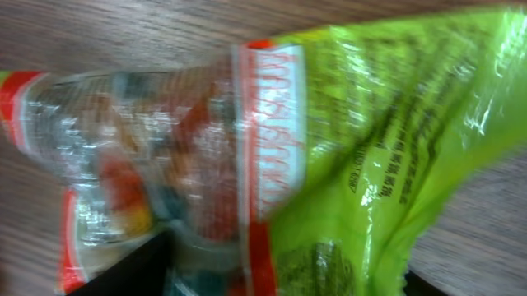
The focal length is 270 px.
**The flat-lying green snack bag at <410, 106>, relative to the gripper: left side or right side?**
Right, no doubt.

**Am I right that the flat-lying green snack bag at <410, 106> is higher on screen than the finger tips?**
Yes.

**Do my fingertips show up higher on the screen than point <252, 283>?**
Yes.

